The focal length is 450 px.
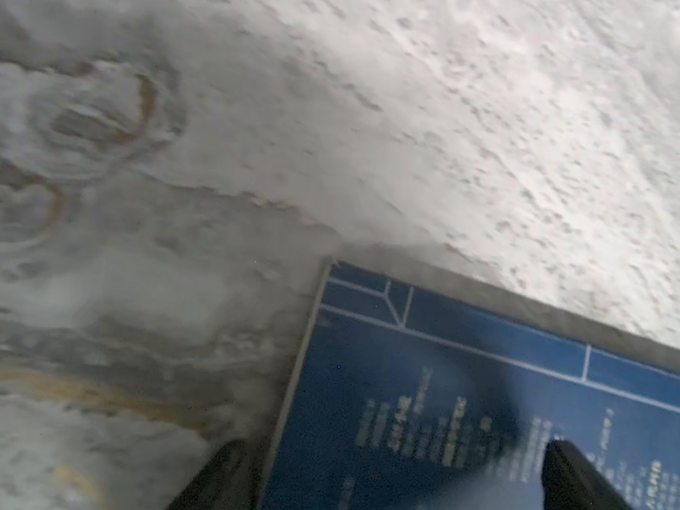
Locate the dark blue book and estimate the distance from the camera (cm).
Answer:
[463, 361], 9.8 cm

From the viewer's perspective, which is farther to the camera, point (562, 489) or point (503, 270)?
point (503, 270)

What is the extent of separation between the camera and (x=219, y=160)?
0.319ft

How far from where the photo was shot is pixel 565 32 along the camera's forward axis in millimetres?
104

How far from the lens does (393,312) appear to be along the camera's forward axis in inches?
3.78

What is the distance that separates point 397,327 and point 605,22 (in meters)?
0.09

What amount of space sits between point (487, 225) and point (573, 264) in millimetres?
26

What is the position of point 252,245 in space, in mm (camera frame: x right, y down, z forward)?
(-18, -2, 99)

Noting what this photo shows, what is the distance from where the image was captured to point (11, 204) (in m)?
0.09

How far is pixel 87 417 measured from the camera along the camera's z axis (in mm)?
97

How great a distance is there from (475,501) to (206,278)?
0.237 ft

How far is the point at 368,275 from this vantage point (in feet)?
0.32

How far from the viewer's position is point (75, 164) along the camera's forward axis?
9.5cm

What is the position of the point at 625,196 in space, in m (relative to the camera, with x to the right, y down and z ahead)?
(0.076, -0.015, 0.108)

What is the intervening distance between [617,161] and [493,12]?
0.05 metres

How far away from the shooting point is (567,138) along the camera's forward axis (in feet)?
0.35

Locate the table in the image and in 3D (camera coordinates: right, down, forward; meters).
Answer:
(187, 111), at (-0.031, -0.028, 0.096)

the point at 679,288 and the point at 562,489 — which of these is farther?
the point at 679,288
